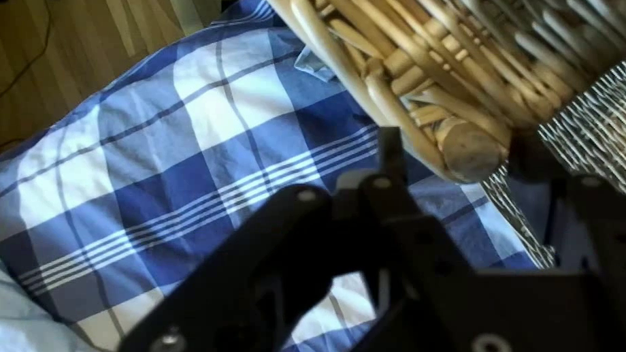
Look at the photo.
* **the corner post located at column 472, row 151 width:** 2.3 cm.
